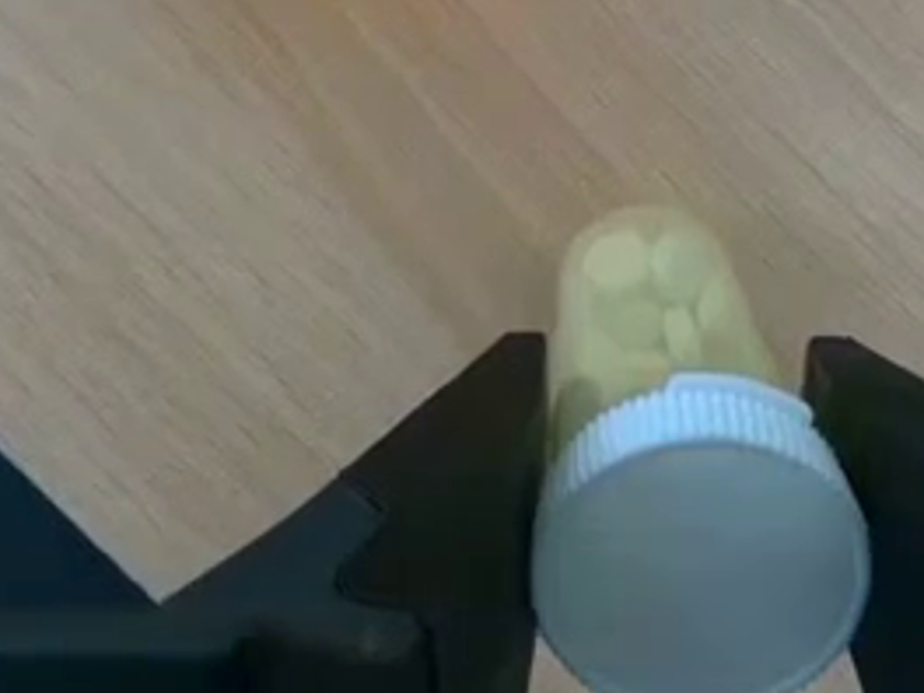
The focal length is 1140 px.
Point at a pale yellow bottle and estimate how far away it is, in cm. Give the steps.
Position in the image: (701, 540)
Edge pixels: (554, 463), (834, 463)
Size in pixels = 834 − 554 = 280 px
Real size ≈ 2.1 cm
Depth = focal length × real size ÷ size in pixels = 1140 × 2.1 ÷ 280 = 8.6 cm
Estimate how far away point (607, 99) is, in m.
0.17
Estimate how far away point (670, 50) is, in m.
0.17
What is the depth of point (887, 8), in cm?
16.6
